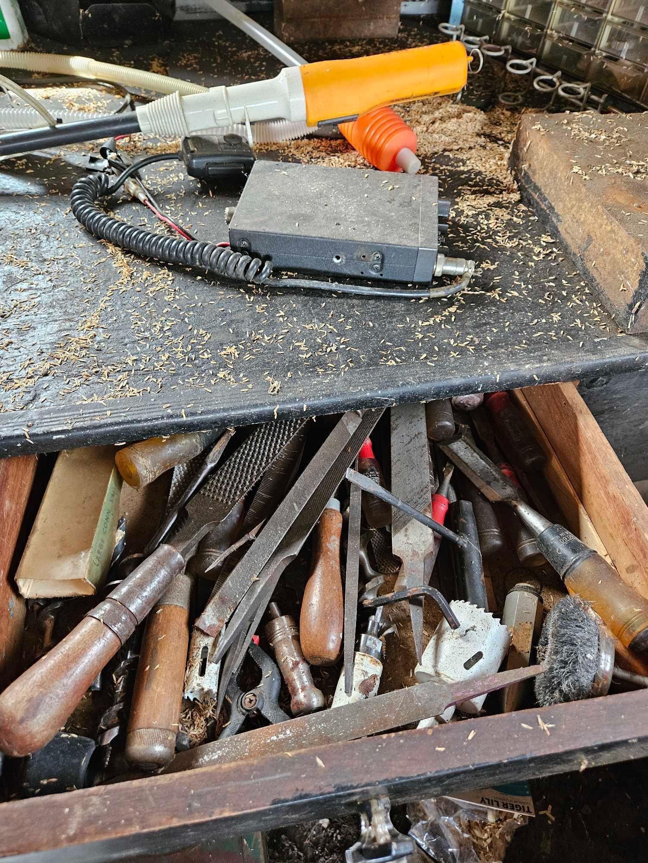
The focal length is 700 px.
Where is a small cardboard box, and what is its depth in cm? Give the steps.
Pixel: (72, 525)
Endpoints: (48, 596), (100, 446)
Apparent size = sqrt((100 - 48)^2 + (596 - 446)^2) = 159 px
Real size ≈ 12.3 cm
Distance from the camera = focal length * real size / apparent size = 700 * 12.3 / 159 = 54.2 cm
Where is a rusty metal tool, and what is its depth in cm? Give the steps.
Pixel: (348, 719)
Endpoints: (164, 771), (540, 670)
Apparent size = sqrt((540 - 164)^2 + (771 - 670)^2) = 389 px
Real size ≈ 25.0 cm
Distance from the camera = focal length * real size / apparent size = 700 * 25.0 / 389 = 45.0 cm
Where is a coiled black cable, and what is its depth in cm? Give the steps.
Pixel: (160, 241)
Endpoints: (70, 200), (263, 281)
Apparent size = sqrt((263 - 70)^2 + (281 - 200)^2) = 209 px
Real size ≈ 17.4 cm
Distance from the camera = focal length * real size / apparent size = 700 * 17.4 / 209 = 58.3 cm
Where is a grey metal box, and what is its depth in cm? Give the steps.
Pixel: (338, 221)
Endpoints: (236, 209), (437, 233)
Apparent size = sqrt((437 - 236)^2 + (233 - 209)^2) = 202 px
Real size ≈ 16.3 cm
Distance from the camera = focal length * real size / apparent size = 700 * 16.3 / 202 = 56.5 cm
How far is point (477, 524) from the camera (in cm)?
62.2
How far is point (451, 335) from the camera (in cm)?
53.9
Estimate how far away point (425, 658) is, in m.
0.526
